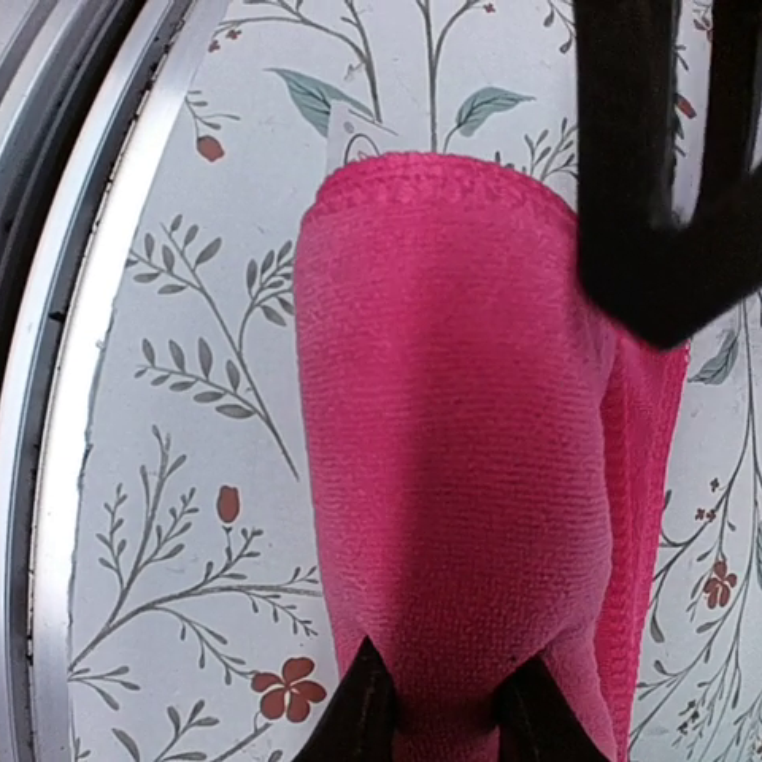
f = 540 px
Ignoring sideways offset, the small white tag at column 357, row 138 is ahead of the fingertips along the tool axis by 82 mm.
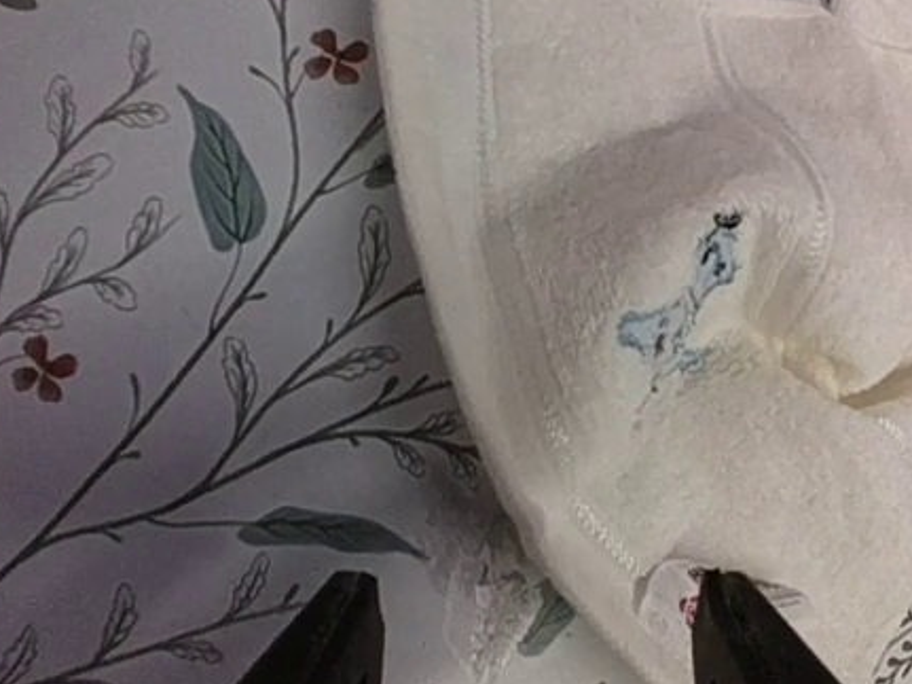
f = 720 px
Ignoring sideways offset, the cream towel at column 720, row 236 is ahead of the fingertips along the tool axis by 68 mm.
